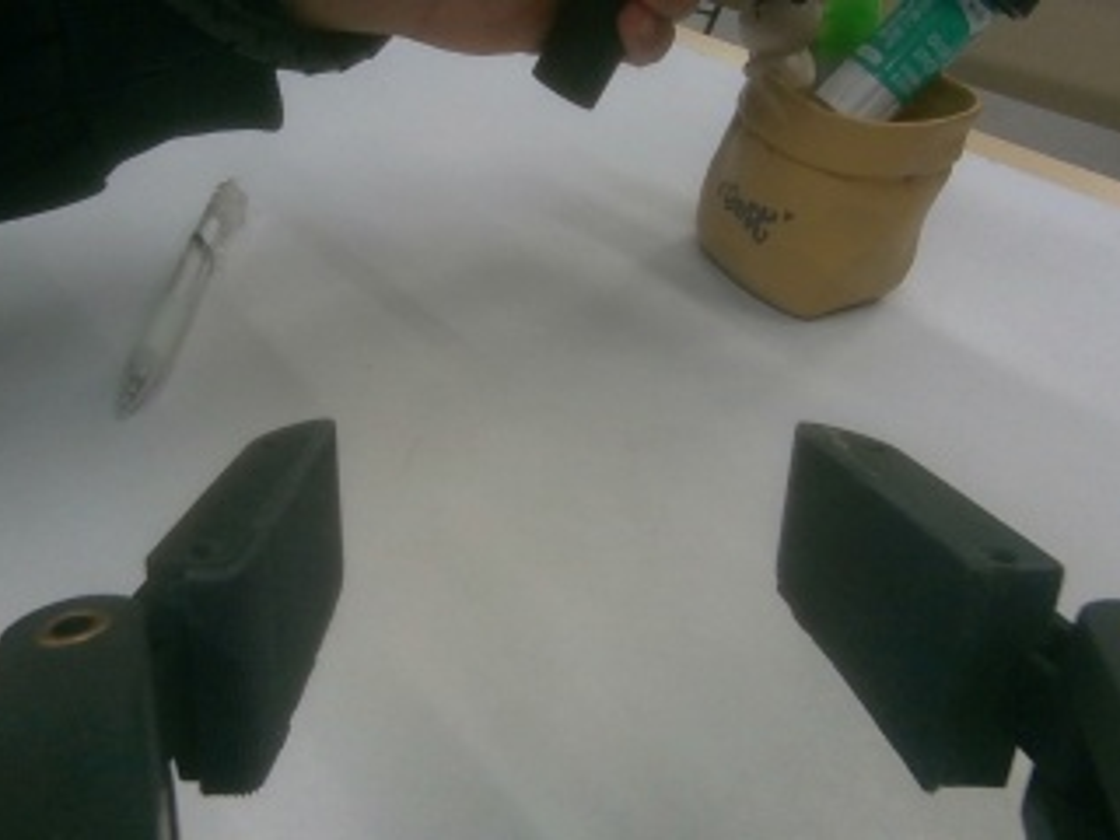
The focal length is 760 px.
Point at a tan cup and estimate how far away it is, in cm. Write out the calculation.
Pixel: (824, 180)
Edge pixels: (729, 133), (923, 221)
Size in the image = √((923 − 729)² + (221 − 133)²) = 213 px
Actual size ≈ 7.5 cm
Distance from the camera = focal length × actual size / size in the image = 760 × 7.5 / 213 = 26.8 cm
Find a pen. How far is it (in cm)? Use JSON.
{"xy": [155, 348], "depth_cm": 25.2}
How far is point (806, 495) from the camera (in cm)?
9.3
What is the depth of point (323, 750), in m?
0.165
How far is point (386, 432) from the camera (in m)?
0.237
